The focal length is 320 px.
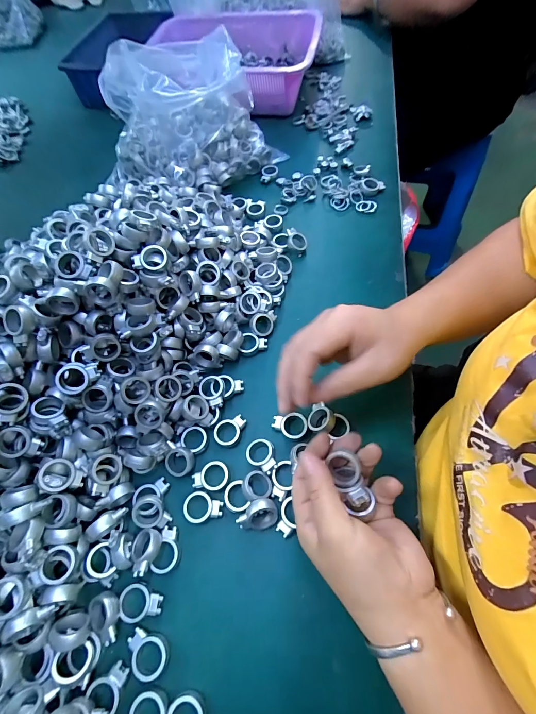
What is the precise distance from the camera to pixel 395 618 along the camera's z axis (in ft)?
0.60

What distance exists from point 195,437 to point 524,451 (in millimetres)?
256

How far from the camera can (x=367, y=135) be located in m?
0.52

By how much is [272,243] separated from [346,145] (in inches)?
9.32

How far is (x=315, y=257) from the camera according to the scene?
424 millimetres

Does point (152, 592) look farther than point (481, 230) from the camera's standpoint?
No

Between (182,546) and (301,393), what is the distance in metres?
0.17

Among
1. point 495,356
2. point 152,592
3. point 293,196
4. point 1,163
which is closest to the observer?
point 495,356

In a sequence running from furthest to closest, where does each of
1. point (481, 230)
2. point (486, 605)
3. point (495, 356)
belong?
1. point (481, 230)
2. point (495, 356)
3. point (486, 605)

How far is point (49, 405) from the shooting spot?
0.29 metres

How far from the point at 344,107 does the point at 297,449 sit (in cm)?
57.5

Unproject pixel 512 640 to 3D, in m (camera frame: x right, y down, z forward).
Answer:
(0.117, 0.136, 0.156)

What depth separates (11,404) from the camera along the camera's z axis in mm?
284

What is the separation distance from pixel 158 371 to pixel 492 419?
0.906 ft

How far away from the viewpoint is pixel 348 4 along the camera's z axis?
650mm

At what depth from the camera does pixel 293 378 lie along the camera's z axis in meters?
0.24

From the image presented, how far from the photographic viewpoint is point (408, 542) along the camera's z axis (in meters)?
0.22

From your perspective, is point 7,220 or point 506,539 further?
point 7,220

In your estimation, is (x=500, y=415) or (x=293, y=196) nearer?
(x=500, y=415)

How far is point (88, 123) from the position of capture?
0.61 meters

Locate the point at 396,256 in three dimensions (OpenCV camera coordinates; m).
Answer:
(0.160, -0.125, 0.404)

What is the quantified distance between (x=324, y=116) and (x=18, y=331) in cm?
55.9

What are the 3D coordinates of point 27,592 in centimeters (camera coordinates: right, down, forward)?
(-17.5, 17.1, 23.5)
